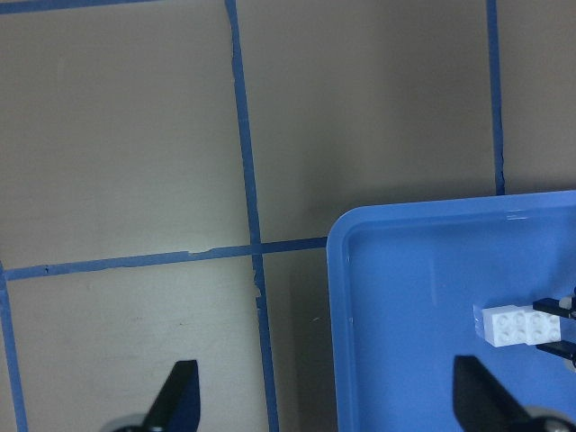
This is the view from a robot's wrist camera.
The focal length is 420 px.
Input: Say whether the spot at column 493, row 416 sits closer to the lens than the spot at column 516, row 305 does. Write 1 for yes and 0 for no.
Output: 1
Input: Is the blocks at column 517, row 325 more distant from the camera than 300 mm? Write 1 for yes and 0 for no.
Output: 1
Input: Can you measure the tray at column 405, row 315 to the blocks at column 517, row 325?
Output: About 103 mm.
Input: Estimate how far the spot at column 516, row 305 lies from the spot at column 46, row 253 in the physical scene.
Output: Just about 452 mm.
